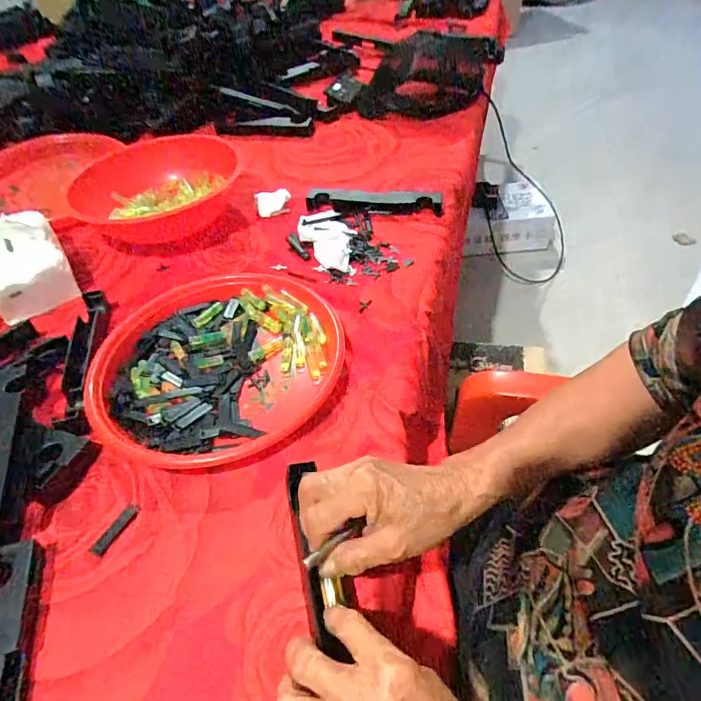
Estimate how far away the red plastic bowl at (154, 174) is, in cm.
72.5
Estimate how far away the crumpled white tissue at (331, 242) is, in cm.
63.8
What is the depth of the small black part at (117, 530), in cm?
38.4
